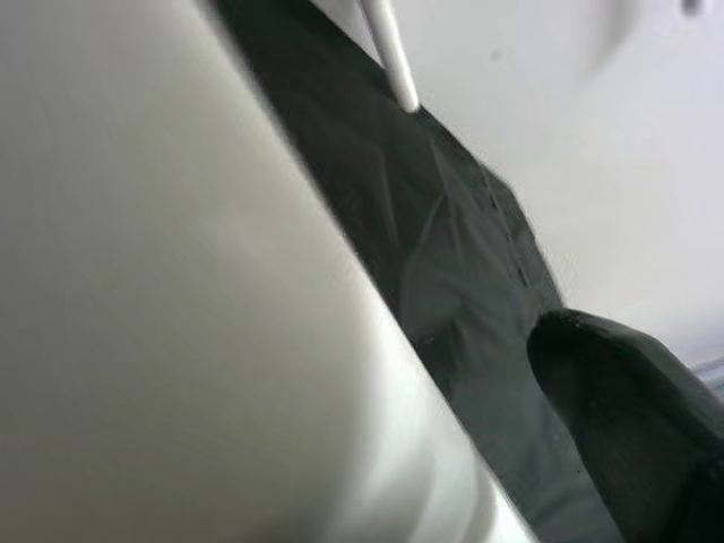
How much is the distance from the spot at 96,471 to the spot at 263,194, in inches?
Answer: approx. 3.4 in
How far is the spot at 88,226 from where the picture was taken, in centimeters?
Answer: approx. 12.1 cm
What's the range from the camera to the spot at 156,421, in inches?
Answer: approx. 4.9 in
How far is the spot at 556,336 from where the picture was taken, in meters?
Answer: approx. 0.088 m
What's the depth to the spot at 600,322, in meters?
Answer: approx. 0.084 m
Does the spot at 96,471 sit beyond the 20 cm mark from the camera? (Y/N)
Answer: N
